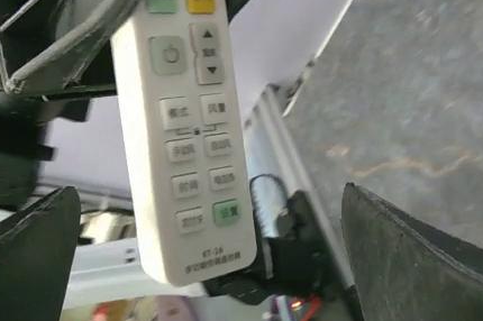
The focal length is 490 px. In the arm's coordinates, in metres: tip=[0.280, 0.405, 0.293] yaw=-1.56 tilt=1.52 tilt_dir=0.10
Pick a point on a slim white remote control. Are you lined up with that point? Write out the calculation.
Slim white remote control: at (178, 97)
Going straight down, the gripper lands at: (208, 196)
Error right in the image: about 0.009 m (as if seen from straight overhead; perspective puts the point's pixel left of the landing spot)
Error up in the image: about 0.026 m
Image right, in the arm's axes = (cos(yaw), sin(yaw)) = (cos(-1.56), sin(-1.56)) = (0.011, -1.000)
Image up, in the arm's axes = (-sin(yaw), cos(yaw)) = (1.000, 0.011)
Move = error right * image right + error up * image up = 0.009 * (0.011, -1.000) + 0.026 * (1.000, 0.011) = (0.026, -0.009) m
Goal = tip + move = (0.280, 0.405) + (0.026, -0.009) = (0.306, 0.396) m
Length of the move = sqrt(0.026^2 + (-0.009)^2) = 0.028 m
Lined up (within 0.02 m)? 0.028 >= 0.02, so no
